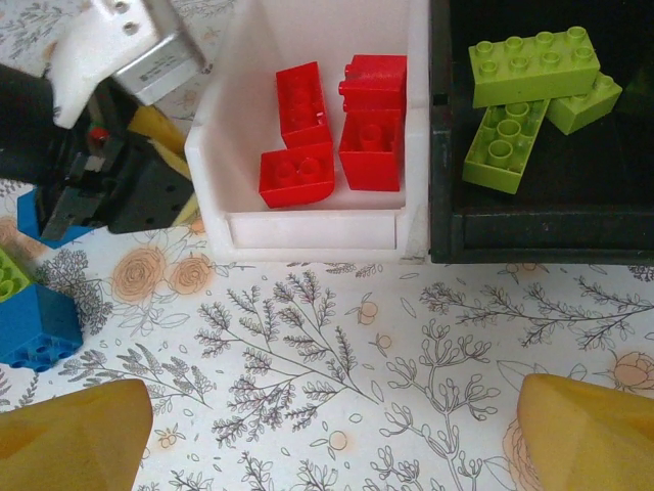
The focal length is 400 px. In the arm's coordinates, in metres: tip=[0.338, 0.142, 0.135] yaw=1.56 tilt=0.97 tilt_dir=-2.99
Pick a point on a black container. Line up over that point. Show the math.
Black container: pixel (511, 240)
Where the gripper would land: (389, 433)
Error right in the image ≈ 0.068 m
Error up in the image ≈ 0.079 m
Image right, in the arm's axes = (cos(yaw), sin(yaw)) = (cos(1.56), sin(1.56)) = (0.011, 1.000)
Image up, in the arm's axes = (-sin(yaw), cos(yaw)) = (-1.000, 0.011)
Move = error right · image right + error up · image up = 0.068 · (0.011, 1.000) + 0.079 · (-1.000, 0.011) = (-0.078, 0.069) m
Goal = tip + move = (0.338, 0.142) + (-0.078, 0.069) = (0.260, 0.211) m
Length of the move = √((-0.078)² + 0.069²) = 0.104 m
Lined up before moving (within 0.02 m)? 0.104 ≥ 0.02, so no
